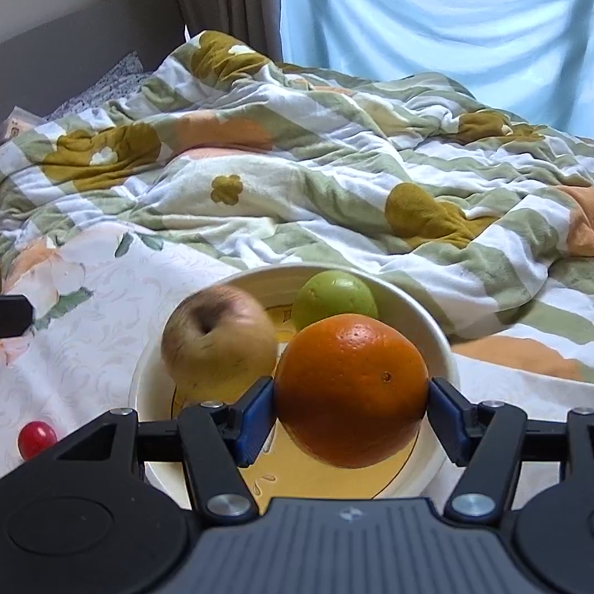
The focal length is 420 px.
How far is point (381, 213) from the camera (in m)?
0.657
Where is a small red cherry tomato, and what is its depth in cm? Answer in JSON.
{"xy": [35, 437], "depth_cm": 20.3}
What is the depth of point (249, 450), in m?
0.097
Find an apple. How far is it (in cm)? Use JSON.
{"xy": [218, 342], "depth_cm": 21.4}
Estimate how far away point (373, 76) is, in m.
1.362
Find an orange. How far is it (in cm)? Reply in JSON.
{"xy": [351, 380], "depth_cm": 12.0}
